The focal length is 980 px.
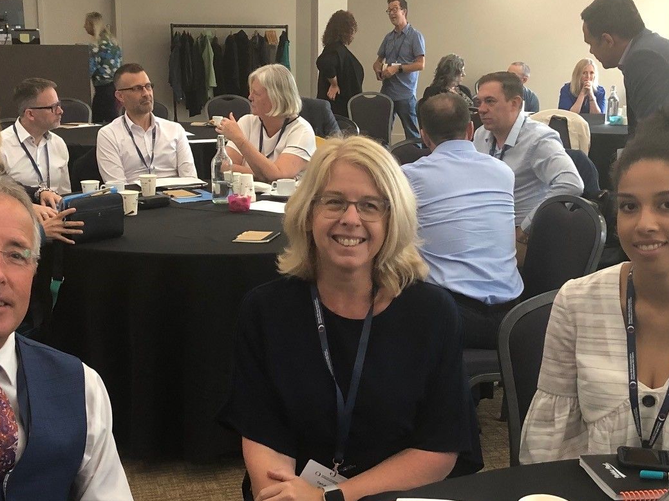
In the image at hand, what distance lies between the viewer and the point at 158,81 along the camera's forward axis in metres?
13.5

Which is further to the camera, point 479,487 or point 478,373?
point 478,373

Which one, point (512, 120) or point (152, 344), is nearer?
point (152, 344)

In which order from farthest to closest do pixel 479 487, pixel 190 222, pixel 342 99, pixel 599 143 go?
1. pixel 342 99
2. pixel 599 143
3. pixel 190 222
4. pixel 479 487

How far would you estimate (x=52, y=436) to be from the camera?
1582 mm

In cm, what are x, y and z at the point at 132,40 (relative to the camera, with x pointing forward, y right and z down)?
(1333, -272, -281)

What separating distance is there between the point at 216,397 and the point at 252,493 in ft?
4.96

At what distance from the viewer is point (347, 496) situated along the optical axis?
6.28 feet

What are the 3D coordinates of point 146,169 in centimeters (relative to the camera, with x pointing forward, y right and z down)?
(535, -102, -44)

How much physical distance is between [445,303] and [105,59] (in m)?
8.87

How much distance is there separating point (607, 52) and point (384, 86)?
6.05 m

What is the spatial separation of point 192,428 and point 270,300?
1.66 metres

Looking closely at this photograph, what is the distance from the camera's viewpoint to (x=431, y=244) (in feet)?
11.4

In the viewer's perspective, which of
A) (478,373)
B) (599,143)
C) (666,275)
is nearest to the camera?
(666,275)

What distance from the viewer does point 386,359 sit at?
205cm

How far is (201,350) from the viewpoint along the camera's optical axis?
3504 mm

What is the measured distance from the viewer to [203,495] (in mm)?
3450

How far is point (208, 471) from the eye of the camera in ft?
12.0

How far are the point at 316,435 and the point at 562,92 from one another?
31.3 feet

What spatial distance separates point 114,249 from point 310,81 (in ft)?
25.7

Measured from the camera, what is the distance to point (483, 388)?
12.7 ft

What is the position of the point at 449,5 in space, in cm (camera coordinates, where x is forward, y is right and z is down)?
(1375, 158, -336)

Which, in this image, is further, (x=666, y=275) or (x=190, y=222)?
(x=190, y=222)
